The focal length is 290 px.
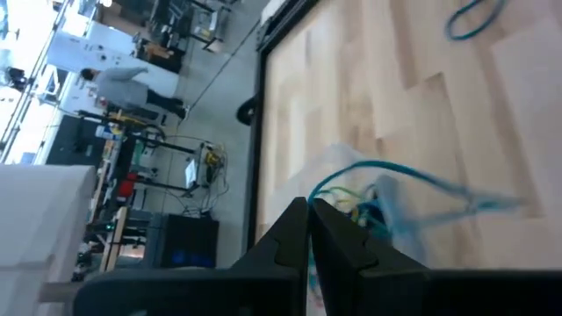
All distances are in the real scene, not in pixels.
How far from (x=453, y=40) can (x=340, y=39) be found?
193mm

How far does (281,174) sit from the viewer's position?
0.496 metres

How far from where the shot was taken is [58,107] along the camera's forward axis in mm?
4386

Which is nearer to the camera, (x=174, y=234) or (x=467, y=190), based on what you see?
(x=467, y=190)

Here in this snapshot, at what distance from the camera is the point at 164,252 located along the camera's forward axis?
96.02 inches

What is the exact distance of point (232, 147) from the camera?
292.8 centimetres

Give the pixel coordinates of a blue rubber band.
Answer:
(400,168)

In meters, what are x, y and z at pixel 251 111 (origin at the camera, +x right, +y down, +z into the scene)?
(-0.070, -0.108, 0.628)

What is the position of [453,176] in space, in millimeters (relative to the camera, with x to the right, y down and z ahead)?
(153, 15, 255)

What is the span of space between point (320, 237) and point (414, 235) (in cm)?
21.6

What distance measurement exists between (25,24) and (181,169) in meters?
3.245

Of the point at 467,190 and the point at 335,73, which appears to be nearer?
the point at 467,190

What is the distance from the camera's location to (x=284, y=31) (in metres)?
0.604

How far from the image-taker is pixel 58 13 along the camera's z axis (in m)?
4.325

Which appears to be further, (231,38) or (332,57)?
(231,38)

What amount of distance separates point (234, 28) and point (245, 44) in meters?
0.641

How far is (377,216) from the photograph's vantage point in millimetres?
269

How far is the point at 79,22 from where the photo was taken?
4.372m
